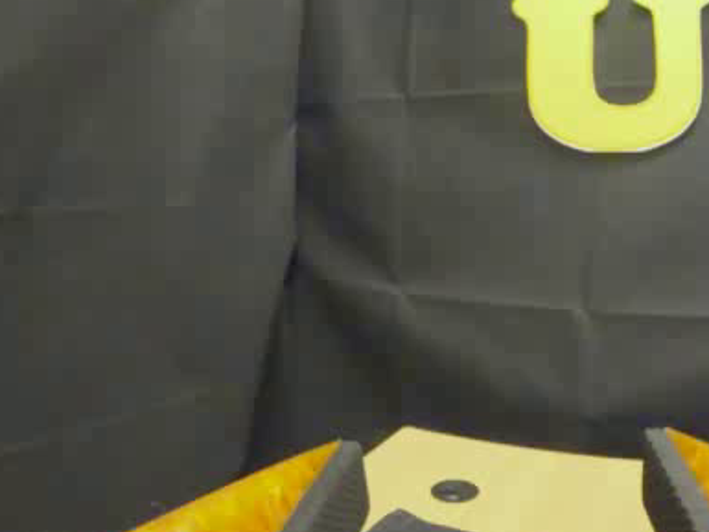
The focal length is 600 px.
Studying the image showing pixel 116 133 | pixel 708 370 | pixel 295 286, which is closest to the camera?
pixel 708 370

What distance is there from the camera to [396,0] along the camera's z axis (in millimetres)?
1197

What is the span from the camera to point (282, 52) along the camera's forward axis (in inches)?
54.68

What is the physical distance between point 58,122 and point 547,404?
41.72 inches

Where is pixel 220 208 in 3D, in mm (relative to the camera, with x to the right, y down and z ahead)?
(-305, -135, 1289)

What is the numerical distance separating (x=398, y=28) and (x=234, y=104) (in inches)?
16.75

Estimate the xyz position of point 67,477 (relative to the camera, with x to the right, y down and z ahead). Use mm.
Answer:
(-573, 478, 970)

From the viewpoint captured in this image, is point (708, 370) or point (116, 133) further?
point (116, 133)

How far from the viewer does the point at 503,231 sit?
1033 millimetres

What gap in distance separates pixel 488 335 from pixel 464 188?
0.321 metres

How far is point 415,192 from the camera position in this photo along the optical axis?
1.168 m

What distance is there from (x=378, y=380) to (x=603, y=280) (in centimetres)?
56.7

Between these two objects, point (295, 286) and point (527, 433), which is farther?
point (295, 286)

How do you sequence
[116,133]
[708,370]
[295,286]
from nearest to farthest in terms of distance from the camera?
[708,370]
[116,133]
[295,286]

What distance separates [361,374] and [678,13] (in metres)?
1.055

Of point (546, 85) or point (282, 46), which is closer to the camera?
point (546, 85)

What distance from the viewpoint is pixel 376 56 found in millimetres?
1237

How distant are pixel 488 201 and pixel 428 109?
26.5 cm

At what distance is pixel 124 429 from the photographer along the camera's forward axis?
109.9 cm

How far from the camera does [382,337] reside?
1.243m

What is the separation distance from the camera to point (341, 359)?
133.7 cm

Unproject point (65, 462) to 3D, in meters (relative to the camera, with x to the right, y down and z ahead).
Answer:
(-0.570, 0.443, 0.970)

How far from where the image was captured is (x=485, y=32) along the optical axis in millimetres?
1042
